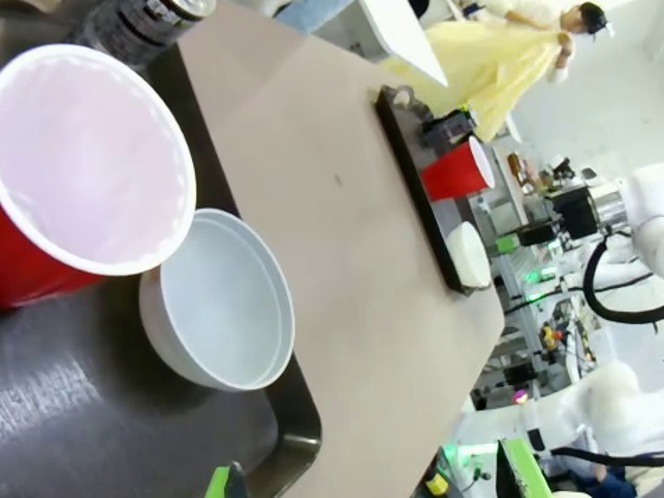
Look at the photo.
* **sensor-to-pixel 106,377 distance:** 255 mm
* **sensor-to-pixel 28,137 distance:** 183 mm
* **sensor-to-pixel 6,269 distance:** 157 mm
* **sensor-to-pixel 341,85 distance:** 731 mm
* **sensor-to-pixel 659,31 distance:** 3011 mm
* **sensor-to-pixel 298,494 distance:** 352 mm
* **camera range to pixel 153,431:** 269 mm
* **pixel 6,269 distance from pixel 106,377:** 118 mm
